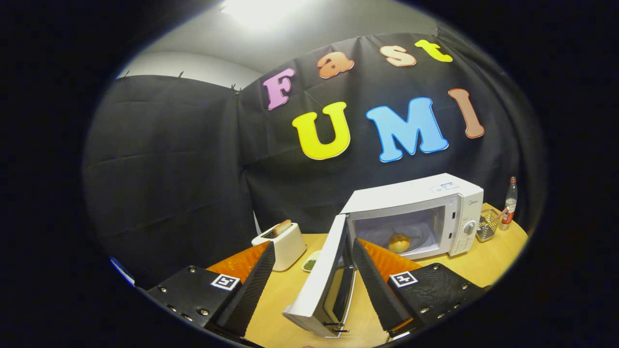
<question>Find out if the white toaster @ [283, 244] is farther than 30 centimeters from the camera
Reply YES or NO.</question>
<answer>YES</answer>
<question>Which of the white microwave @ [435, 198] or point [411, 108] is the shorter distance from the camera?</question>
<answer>Pretty sure it's the white microwave @ [435, 198].</answer>
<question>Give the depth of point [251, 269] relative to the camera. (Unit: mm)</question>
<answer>It's 88 millimeters away.</answer>
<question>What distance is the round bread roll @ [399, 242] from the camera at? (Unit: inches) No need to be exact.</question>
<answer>I'd estimate 15 inches.</answer>
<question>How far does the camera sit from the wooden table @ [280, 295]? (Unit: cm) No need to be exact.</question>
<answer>The depth is 36 centimeters.</answer>
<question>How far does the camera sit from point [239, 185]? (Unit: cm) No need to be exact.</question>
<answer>Around 93 centimeters.</answer>
